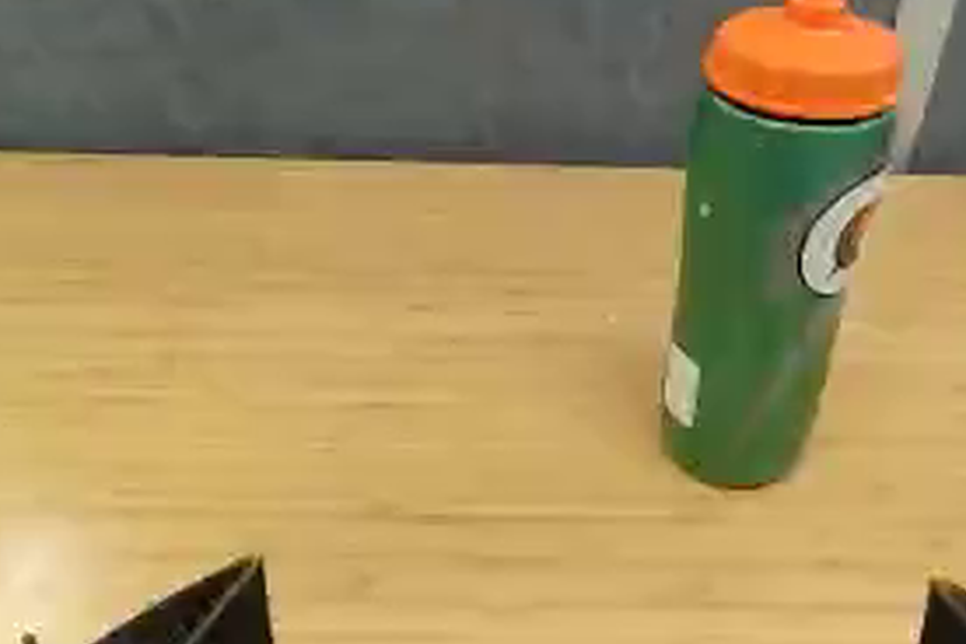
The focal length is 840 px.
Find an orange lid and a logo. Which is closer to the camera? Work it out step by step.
Orange lid: pixel (813, 57), depth ≈ 28.5 cm
Logo: pixel (834, 232), depth ≈ 31.7 cm
Depths: 28.5 < 31.7
Closer to the camera: orange lid
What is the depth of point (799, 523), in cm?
39.3
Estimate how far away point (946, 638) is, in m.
0.173
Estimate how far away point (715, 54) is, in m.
0.301
